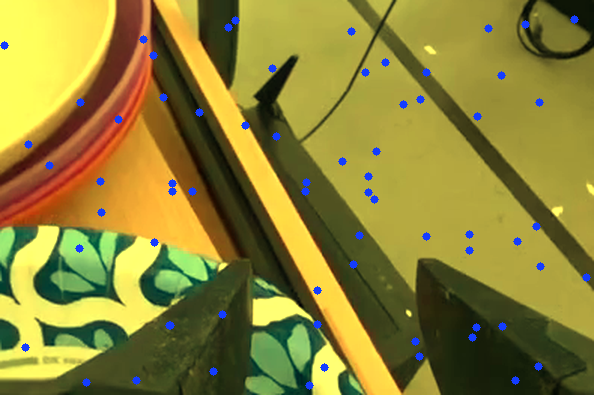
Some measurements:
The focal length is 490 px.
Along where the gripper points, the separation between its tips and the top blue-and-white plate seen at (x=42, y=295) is 1.7 centimetres.
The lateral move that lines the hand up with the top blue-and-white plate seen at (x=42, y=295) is 7.9 centimetres to the left.
